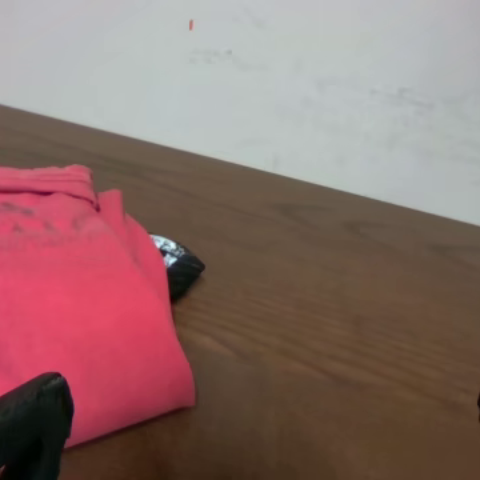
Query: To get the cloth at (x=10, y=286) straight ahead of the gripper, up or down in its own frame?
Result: down
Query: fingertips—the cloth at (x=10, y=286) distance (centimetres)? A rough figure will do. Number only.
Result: 22
